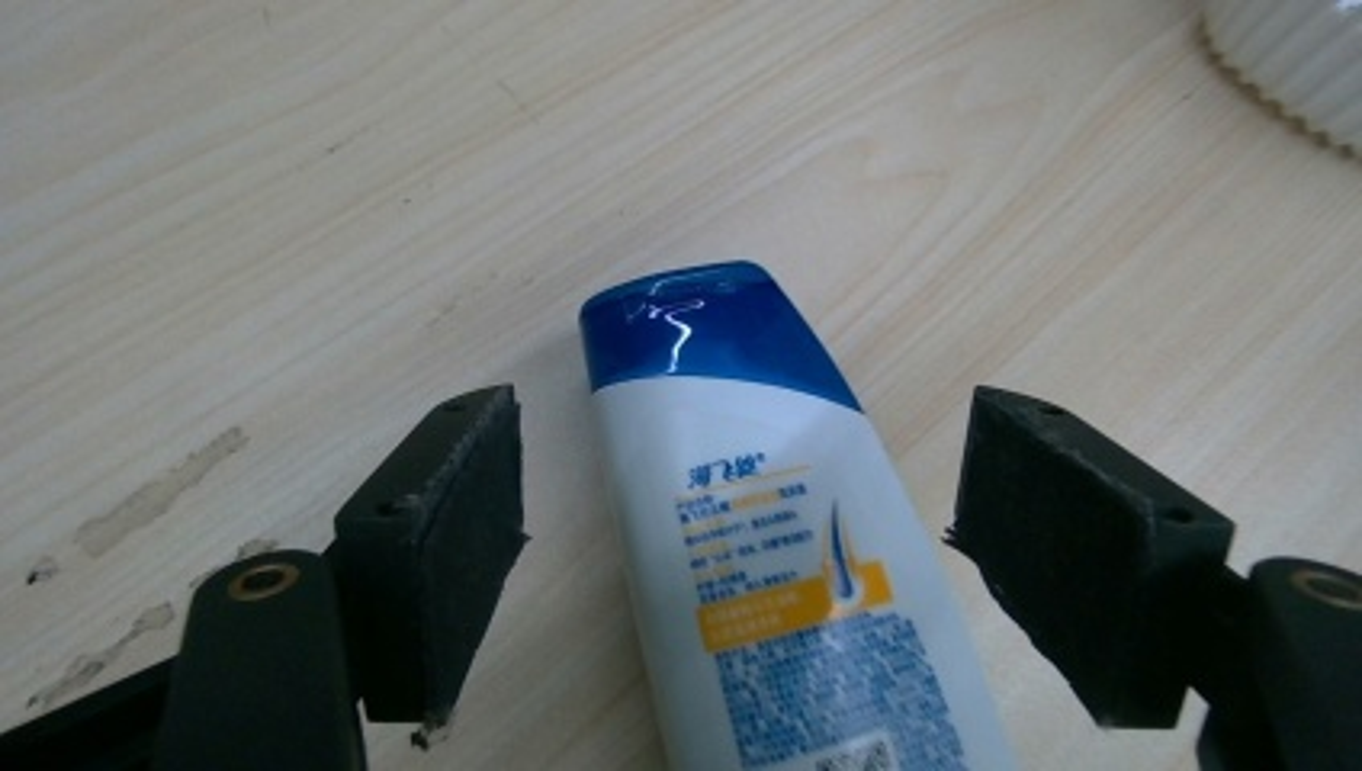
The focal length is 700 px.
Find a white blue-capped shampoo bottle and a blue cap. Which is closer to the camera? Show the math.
White blue-capped shampoo bottle: pixel (814, 676), depth: about 11.4 cm
Blue cap: pixel (698, 322), depth: about 13.6 cm
Depths: 11.4 < 13.6
Closer: white blue-capped shampoo bottle
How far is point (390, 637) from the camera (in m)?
0.069
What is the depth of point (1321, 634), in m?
0.057
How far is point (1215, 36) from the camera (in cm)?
20.4
